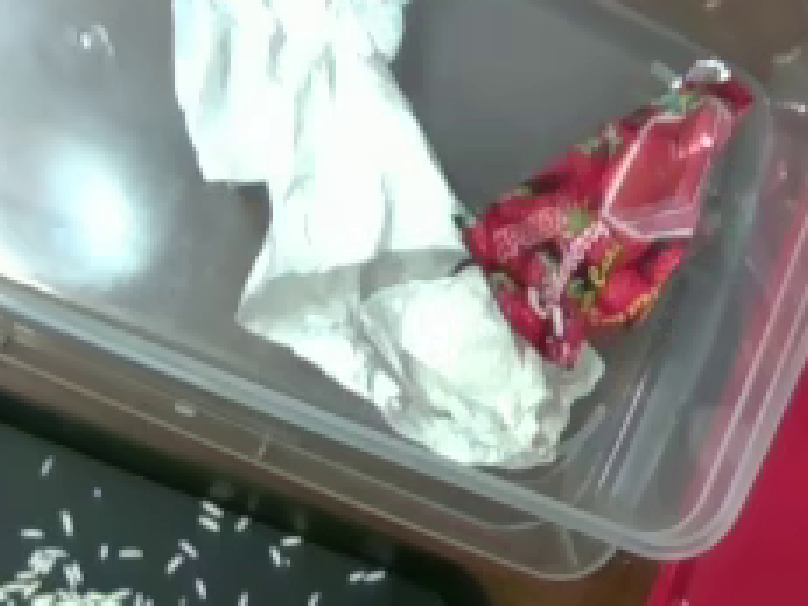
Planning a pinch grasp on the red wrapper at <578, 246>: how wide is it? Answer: ~5.1 cm.
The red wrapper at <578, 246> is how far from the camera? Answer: ~35.3 cm.
